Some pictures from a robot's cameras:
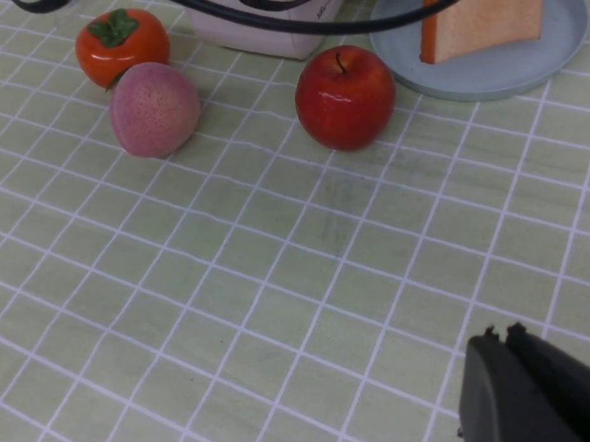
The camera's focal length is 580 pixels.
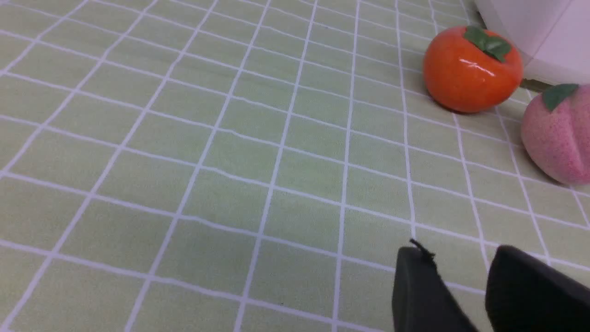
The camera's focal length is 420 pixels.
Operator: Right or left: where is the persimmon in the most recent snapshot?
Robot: Right
